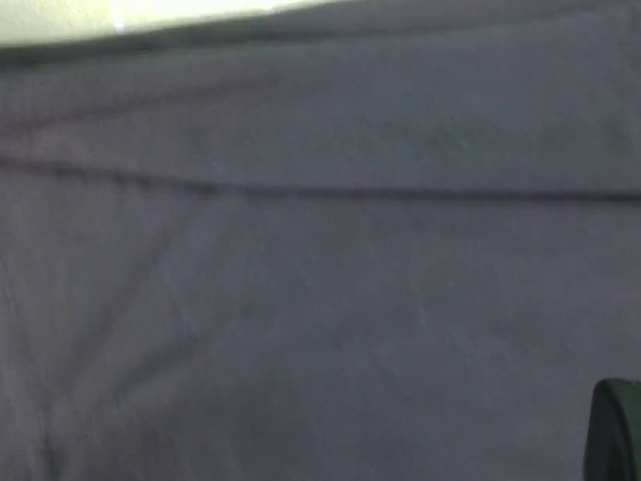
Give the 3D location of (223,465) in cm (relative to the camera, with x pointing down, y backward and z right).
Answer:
(7.7, -24.3, -3.3)

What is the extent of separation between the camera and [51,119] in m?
0.22

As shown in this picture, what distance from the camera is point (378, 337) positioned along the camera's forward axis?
26.3cm

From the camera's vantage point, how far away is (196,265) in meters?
0.24

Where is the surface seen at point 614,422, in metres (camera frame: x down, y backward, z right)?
(0.026, -0.099, 0.043)

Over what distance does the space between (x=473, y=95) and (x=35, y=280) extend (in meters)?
0.17

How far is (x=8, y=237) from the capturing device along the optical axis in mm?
214

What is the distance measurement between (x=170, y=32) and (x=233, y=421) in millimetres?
129

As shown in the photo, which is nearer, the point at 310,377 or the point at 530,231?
the point at 310,377

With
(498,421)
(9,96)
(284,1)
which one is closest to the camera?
(9,96)

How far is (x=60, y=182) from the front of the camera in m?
0.22

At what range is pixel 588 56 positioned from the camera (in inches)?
11.63

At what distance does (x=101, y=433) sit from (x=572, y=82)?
22.5 cm

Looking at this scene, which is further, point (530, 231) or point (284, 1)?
point (530, 231)

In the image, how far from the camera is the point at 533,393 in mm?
293

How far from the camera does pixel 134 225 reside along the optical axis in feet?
0.75

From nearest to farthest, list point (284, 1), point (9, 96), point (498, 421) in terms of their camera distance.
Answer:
1. point (9, 96)
2. point (284, 1)
3. point (498, 421)

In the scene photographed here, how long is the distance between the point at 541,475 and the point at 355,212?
144 mm

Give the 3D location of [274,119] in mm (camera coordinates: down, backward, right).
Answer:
(-41, -243, -15)

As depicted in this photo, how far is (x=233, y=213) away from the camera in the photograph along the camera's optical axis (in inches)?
9.43

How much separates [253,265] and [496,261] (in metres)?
0.10

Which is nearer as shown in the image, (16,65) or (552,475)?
(16,65)

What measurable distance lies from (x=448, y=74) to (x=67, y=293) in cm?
15.5
